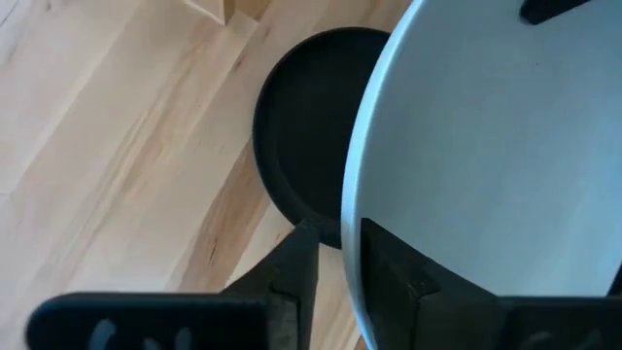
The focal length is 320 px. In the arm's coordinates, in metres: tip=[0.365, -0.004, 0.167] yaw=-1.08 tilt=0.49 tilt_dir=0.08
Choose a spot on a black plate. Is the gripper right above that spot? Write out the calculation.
Black plate: pixel (316, 82)
Spot straight below the gripper: (284, 219)
Gap right in the image ≈ 0.027 m
Gap up in the image ≈ 0.124 m
Image right, in the arm's axes = (cos(yaw), sin(yaw)) = (cos(-1.08), sin(-1.08)) = (0.471, -0.882)
Image up, in the arm's axes = (-sin(yaw), cos(yaw)) = (0.882, 0.471)
Move = gap right * image right + gap up * image up = 0.027 * (0.471, -0.882) + 0.124 * (0.882, 0.471) = (0.122, 0.035) m
Goal = tip + move = (0.365, -0.004) + (0.122, 0.035) = (0.487, 0.031) m
Length of the move = sqrt(0.122^2 + 0.035^2) = 0.127 m
Lined up (within 0.02 m)? 0.127 >= 0.02, so no
